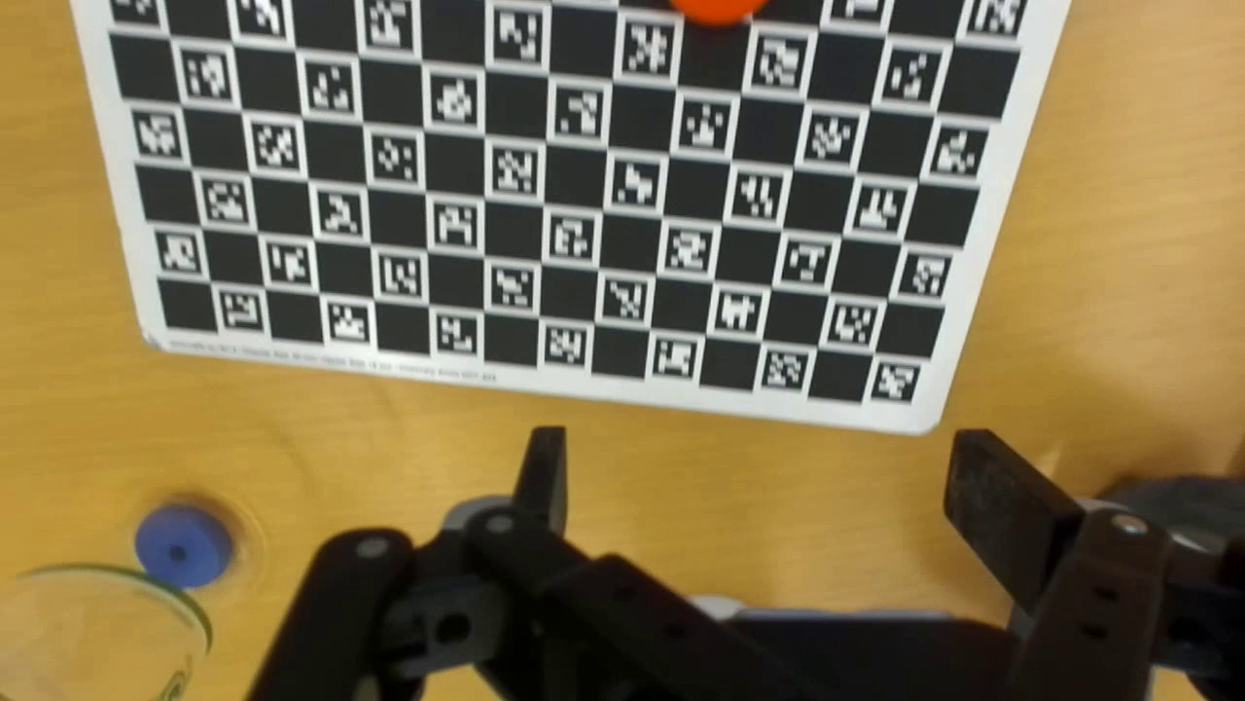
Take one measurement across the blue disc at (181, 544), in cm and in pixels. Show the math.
Real size ~ 3.9 cm
Edges: (140, 524), (228, 568)
Apparent size = sqrt((228 - 140)**2 + (568 - 524)**2) = 98 px
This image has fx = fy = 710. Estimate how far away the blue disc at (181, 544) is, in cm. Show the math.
Depth = focal length * real size / apparent size = 710 * 3.9 / 98 = 28.3 cm
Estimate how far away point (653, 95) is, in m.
0.222
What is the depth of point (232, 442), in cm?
29.2
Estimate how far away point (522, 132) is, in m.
0.229
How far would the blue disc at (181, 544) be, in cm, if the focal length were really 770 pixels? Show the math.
Depth = focal length * real size / apparent size = 770 * 3.9 / 98 = 30.6 cm
